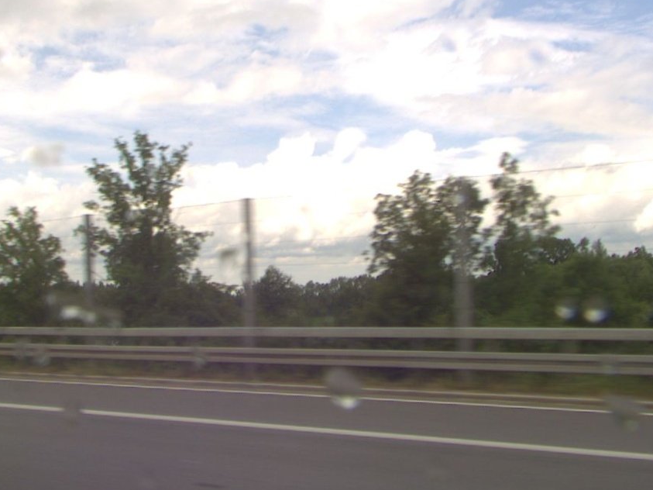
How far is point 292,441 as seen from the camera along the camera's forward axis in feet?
28.6

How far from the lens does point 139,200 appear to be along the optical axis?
43526mm

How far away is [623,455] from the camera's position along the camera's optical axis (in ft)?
26.8

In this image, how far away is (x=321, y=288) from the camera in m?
16.9

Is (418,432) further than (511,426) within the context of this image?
No

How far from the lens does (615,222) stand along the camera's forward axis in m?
14.5

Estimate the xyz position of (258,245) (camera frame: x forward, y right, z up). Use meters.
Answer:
(17.61, -1.61, 0.00)

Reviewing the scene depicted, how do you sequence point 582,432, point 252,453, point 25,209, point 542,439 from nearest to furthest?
point 252,453 < point 542,439 < point 582,432 < point 25,209

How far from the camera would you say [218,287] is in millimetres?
45651

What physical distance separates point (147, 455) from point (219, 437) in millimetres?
1347

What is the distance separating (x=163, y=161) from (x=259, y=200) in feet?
83.8

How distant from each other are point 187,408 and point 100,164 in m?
32.3

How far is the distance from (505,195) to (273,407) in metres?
36.5

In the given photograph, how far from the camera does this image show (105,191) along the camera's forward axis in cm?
3886

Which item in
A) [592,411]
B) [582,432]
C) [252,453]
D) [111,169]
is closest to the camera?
[252,453]

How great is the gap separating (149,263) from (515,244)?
2141 centimetres

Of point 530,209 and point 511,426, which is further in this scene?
point 530,209

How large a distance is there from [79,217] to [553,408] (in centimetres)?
1325

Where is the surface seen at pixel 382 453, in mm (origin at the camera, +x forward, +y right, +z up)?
(8148, 582, -2152)

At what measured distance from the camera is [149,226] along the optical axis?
3996 cm

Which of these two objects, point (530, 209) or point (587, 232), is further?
point (530, 209)

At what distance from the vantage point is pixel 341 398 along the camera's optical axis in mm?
13240

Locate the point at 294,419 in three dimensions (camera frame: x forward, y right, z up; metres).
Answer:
(10.69, -0.47, -2.37)
